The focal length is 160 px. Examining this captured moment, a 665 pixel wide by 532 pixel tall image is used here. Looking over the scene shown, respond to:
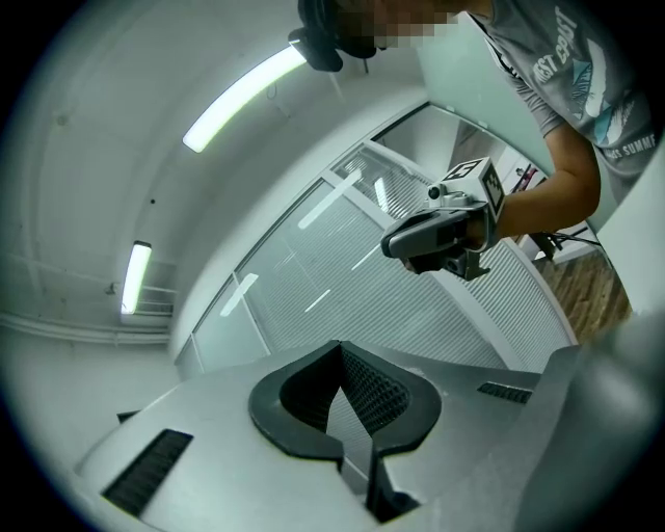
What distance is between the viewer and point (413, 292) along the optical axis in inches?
33.06

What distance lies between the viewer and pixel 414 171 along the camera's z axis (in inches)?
37.66

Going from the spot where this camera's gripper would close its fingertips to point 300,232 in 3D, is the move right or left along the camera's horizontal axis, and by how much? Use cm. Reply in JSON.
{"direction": "left", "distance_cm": 27.2}

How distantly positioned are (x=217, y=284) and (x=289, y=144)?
1603mm

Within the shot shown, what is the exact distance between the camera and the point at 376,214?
100.2cm

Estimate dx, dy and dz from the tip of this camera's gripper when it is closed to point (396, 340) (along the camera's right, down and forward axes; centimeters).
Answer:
(34.2, 37.8, 70.6)

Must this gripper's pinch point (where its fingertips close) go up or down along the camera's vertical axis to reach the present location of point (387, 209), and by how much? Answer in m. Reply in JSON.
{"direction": "up", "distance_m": 0.428}

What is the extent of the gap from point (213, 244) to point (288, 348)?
1.439 metres

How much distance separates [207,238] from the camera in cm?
159.6

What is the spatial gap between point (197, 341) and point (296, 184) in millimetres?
2110

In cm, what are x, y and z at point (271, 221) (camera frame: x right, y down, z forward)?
(-54.0, -37.0, 125.6)

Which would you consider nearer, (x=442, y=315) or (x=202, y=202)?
(x=442, y=315)

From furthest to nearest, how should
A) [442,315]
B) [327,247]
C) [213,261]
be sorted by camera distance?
[213,261], [327,247], [442,315]

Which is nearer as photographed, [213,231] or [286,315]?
[286,315]

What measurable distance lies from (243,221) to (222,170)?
2.553ft

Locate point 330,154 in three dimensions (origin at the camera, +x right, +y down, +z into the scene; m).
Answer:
(-0.039, -0.999, 1.240)

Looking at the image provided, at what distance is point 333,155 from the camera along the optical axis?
1.234 meters

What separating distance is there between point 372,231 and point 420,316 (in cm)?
59.5

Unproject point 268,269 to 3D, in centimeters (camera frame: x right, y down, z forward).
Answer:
(-53.9, 3.6, 121.3)

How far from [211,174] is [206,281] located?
128.1 centimetres

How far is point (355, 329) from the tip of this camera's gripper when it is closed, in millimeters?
873

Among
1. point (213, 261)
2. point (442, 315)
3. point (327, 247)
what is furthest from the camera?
point (213, 261)

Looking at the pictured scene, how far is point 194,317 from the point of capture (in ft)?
4.892

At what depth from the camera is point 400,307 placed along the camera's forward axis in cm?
84.8

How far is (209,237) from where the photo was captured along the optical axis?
158.1 centimetres

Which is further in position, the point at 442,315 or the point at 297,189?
the point at 297,189

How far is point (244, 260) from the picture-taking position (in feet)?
4.279
